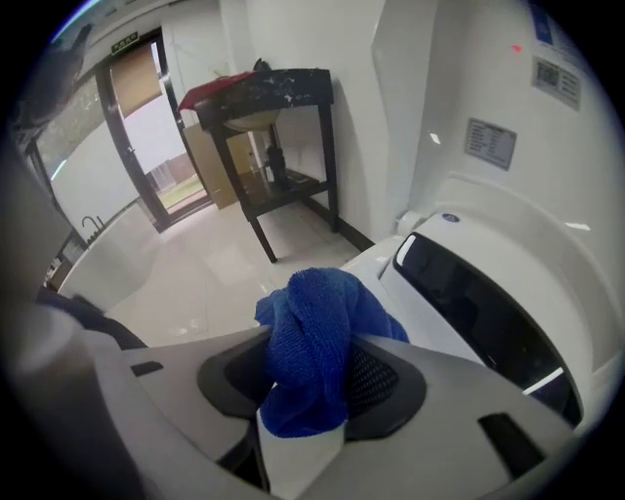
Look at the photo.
point <417, 183> depth from viewpoint (cm) ... 49
excess range of point <352, 188> relative to point <364, 369> (cm) ... 68
point-to-point distance point <352, 188>–the bunched blue cloth @ <315, 332> (cm) ... 79
nearest to cam (the bunched blue cloth @ <315, 332>|point <244, 312>) ... bunched blue cloth @ <315, 332>
point <404, 125> depth from viewpoint (cm) ... 37
